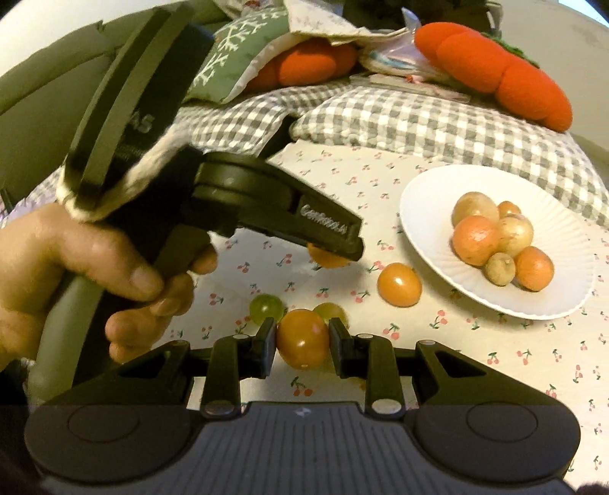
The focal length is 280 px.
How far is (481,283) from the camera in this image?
7.35 inches

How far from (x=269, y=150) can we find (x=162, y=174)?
386 millimetres

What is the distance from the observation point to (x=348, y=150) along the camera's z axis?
1.331ft

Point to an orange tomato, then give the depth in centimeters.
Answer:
[303,339], 12.7 centimeters

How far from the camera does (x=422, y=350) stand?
0.270 feet

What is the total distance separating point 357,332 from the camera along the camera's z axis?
20.7 cm

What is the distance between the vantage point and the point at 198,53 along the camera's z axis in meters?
0.081

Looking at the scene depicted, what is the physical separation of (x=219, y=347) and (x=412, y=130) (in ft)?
1.294

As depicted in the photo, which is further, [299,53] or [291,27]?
[299,53]

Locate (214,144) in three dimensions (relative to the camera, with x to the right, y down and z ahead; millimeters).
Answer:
(-150, -195, 442)

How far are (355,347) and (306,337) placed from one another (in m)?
0.032

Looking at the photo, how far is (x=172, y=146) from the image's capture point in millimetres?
81

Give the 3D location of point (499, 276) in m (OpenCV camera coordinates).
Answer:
(0.150, 0.013, 0.177)

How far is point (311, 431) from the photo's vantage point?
0.162 ft

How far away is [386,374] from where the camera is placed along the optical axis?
71mm

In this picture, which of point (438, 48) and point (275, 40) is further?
point (275, 40)

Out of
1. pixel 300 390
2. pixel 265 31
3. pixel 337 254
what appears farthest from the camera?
pixel 265 31

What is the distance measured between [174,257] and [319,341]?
0.258ft
